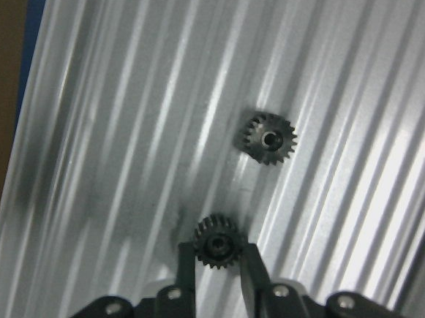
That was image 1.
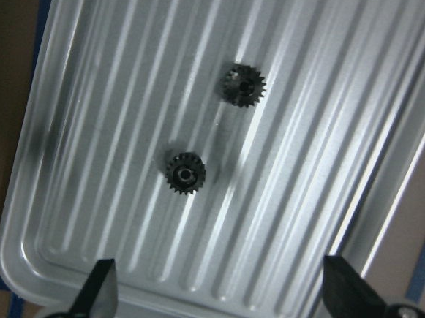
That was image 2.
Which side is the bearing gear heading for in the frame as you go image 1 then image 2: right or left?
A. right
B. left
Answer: B
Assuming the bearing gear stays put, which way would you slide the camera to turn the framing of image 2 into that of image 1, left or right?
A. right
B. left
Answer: B
